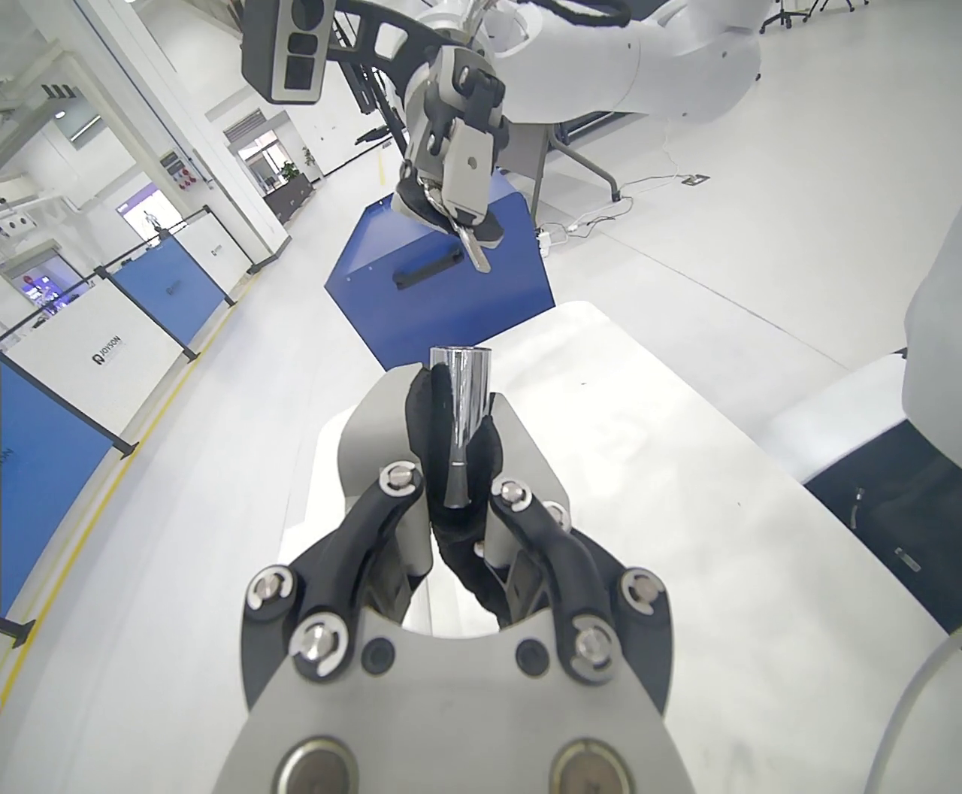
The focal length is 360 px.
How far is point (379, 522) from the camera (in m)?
0.078
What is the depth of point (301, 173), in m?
6.413
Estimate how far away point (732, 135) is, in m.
2.337
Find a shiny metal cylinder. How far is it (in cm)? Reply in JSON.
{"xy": [469, 365], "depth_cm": 11.2}
